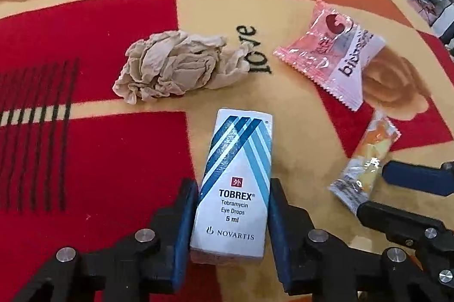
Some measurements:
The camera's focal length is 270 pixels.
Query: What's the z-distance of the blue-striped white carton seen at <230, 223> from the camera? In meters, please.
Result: 0.095 m or so.
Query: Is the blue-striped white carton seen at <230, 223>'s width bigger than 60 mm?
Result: no
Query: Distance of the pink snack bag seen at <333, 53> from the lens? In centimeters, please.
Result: It's roughly 18.6 cm from the lens.
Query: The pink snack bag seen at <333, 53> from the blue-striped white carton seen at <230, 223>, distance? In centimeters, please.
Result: approx 15.0 cm
